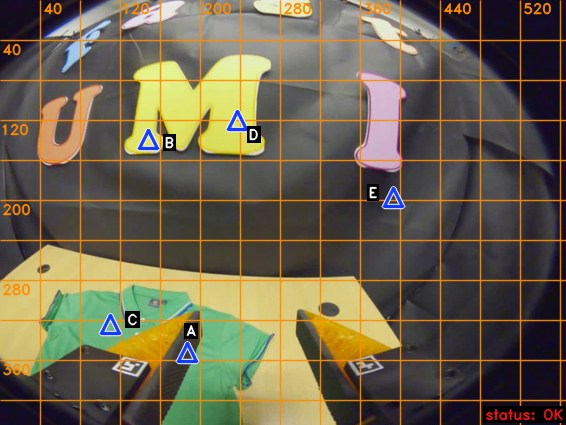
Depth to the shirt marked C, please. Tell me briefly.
25.1cm.
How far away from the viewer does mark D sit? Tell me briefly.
41.3cm from the camera.
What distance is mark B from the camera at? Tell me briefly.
I'd estimate 38.6cm.
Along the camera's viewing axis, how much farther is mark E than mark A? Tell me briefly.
by 43.9cm
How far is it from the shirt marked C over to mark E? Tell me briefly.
It's about 77.6cm.
